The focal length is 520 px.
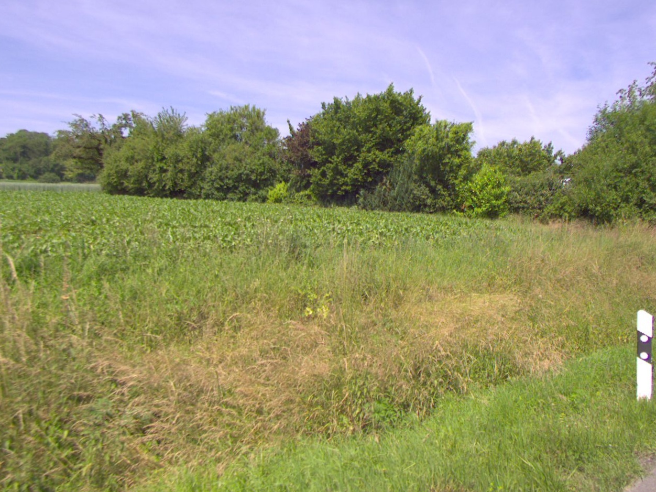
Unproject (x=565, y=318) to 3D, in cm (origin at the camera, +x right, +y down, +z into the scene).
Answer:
(367, 108, 807)

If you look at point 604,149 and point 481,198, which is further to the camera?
point 604,149

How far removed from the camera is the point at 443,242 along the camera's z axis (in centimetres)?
1245

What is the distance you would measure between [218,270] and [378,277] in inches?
106

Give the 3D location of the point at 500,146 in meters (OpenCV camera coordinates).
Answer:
(13.33, -7.36, 40.57)

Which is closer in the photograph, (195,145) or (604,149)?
(604,149)

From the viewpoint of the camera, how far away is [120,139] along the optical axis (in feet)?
160

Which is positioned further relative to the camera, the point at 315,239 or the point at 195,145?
the point at 195,145

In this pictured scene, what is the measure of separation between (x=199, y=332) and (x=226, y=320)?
33 cm

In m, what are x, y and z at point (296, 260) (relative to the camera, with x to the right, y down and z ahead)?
(-0.52, 0.23, 8.59)

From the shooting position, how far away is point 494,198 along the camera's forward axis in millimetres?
25913

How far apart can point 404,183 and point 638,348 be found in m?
21.8

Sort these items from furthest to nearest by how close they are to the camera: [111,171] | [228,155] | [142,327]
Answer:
[111,171]
[228,155]
[142,327]

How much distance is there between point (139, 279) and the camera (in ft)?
19.0

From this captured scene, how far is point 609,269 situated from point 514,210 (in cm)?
1525

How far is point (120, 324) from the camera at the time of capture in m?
5.44

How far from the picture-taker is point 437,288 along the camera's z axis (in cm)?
967

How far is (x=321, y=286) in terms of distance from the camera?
7678mm

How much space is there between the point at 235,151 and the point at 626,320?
29.6 m

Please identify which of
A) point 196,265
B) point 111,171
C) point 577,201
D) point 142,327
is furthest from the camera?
point 111,171

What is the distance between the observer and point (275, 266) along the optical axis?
766 cm

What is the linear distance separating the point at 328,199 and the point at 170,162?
44.7 feet

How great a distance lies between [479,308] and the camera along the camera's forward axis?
8.12m
